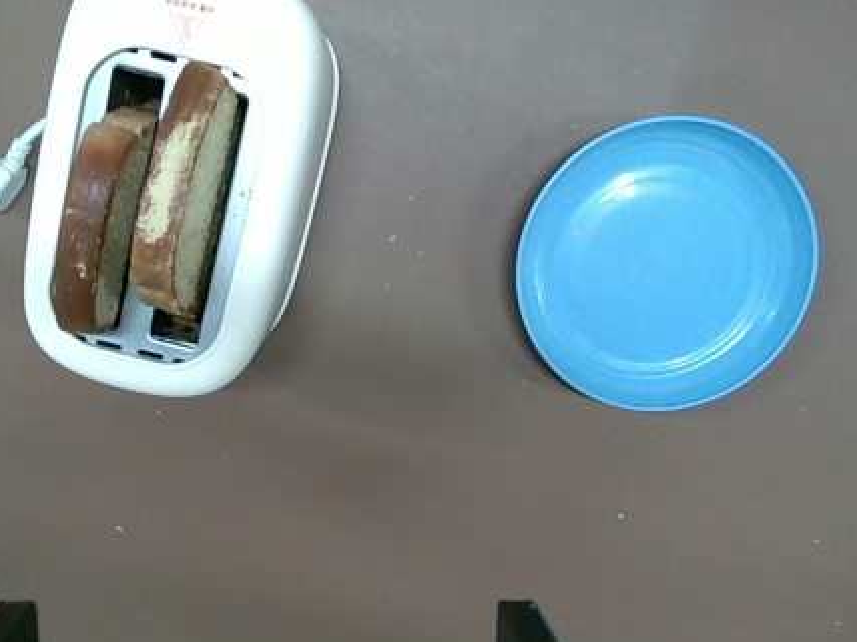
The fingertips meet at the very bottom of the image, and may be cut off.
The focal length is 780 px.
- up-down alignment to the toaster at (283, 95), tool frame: Up 15.3 centimetres.
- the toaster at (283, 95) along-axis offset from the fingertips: 22.3 centimetres.
